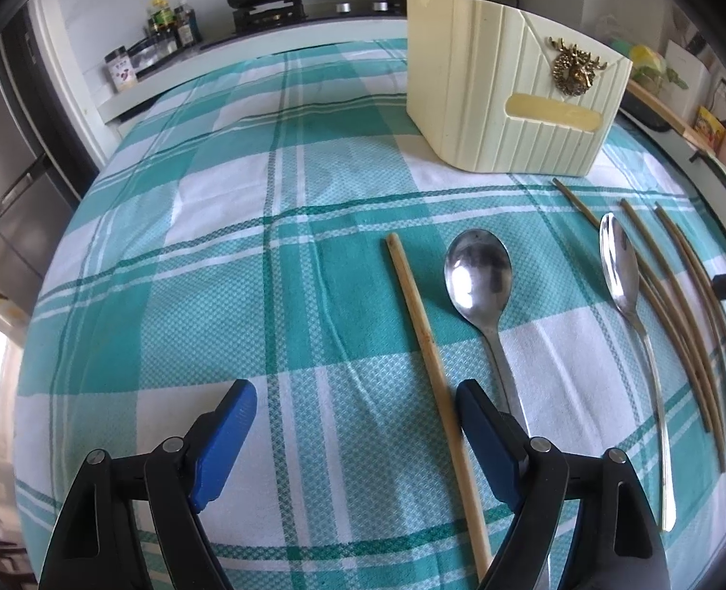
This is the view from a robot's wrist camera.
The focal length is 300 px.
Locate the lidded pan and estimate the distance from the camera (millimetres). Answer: The camera can't see the lidded pan from here.
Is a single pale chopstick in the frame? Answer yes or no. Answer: yes
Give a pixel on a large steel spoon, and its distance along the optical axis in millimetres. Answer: (481, 285), 130 mm
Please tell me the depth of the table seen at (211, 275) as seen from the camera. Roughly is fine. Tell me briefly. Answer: Estimated at 152 mm.
